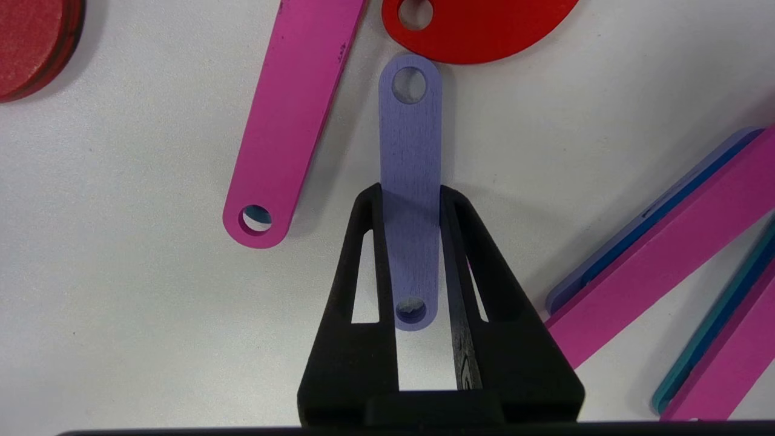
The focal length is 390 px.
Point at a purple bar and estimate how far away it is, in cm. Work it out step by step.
Position in the image: (411, 151)
Opposite edges: (410, 54), (410, 330)
Size in pixels = 330 - 54 = 276 px
Physical size ≈ 8.5 cm
Distance from the camera = focal length × physical size / size in pixels = 390 × 8.5 / 276 = 12.0 cm
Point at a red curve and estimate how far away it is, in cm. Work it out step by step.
Position in the image: (478, 31)
Opposite edges: (387, 32), (549, 32)
Size in pixels = 549 - 387 = 162 px
Physical size ≈ 4.4 cm
Distance from the camera = focal length × physical size / size in pixels = 390 × 4.4 / 162 = 10.6 cm
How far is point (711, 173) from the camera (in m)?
0.118
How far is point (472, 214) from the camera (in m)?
0.106
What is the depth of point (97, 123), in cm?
11.6
